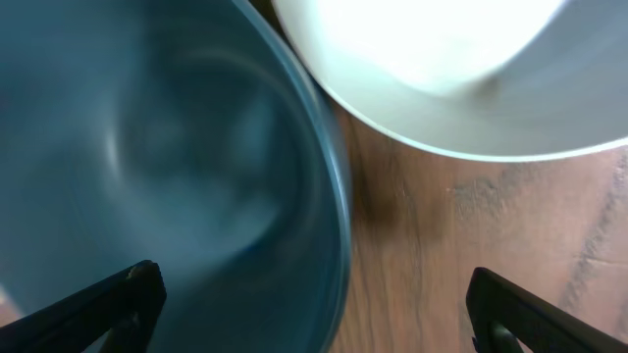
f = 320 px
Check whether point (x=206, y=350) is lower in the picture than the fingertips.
yes
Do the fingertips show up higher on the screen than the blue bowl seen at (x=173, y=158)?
no
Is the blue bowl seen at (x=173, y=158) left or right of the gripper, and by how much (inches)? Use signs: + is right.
-2.8
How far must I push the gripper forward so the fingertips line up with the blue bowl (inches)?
3.2
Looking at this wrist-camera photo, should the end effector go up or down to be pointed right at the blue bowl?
up
